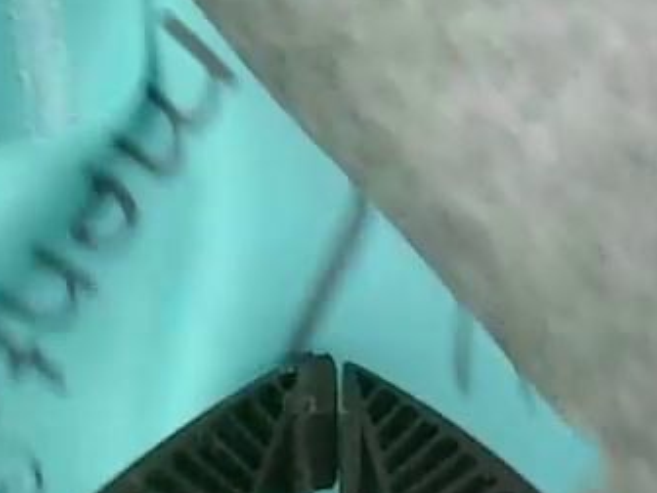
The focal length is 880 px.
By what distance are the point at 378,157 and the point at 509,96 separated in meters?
0.024

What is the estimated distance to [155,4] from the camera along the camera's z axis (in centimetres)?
12.4

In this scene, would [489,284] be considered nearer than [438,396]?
No

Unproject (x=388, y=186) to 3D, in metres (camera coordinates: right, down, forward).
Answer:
(0.010, -0.010, 0.147)

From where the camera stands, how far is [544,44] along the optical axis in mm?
145

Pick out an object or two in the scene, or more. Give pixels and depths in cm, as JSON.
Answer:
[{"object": "teal shirt", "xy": [10, 278], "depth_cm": 12.5}]

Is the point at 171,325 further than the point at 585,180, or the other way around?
the point at 585,180

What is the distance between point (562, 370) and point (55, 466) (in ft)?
0.276

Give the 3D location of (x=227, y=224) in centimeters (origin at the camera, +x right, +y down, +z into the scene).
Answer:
(-1.4, -0.3, 12.2)

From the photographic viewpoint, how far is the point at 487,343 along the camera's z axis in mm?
133

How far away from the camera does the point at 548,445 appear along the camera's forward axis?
0.464ft

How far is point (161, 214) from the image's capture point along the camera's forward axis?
0.124 m

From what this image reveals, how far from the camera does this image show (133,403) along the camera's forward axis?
0.127m

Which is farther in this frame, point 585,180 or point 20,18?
point 585,180

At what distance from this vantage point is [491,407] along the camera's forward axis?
0.135m

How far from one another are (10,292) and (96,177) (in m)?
0.020

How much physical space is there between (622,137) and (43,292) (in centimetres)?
9.6

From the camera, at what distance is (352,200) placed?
0.127 meters
